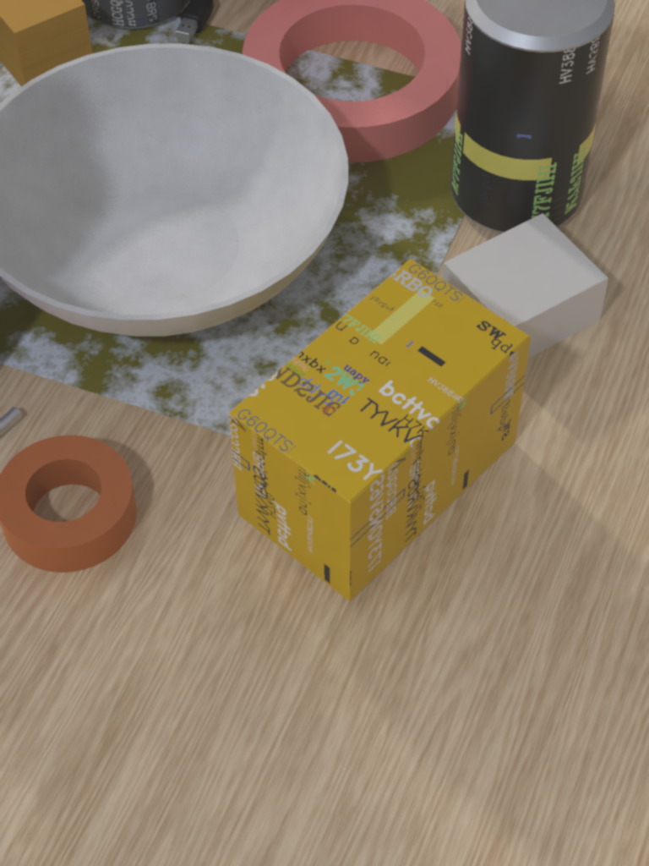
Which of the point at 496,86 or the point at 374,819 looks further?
the point at 496,86

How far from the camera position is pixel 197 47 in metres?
0.778

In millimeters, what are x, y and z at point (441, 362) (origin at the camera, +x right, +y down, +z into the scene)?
(47, -28, 633)

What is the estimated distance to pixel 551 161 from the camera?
73.1 cm

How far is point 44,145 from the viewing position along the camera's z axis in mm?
774

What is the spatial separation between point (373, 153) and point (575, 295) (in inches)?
5.86

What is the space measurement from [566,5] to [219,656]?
31.8 cm

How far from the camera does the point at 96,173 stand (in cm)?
78.7

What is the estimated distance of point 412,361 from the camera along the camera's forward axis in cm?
63.3

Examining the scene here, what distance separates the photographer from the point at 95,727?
0.620 metres

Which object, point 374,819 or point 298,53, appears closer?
point 374,819

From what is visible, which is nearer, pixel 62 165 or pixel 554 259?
pixel 554 259

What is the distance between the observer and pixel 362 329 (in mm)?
643

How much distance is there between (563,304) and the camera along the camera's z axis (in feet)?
2.334

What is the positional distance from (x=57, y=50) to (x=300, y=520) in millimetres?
332

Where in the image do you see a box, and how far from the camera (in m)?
(378, 426), 0.614 m

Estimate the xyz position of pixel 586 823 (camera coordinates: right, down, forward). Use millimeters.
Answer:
(99, 147, 594)

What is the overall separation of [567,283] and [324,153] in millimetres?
133
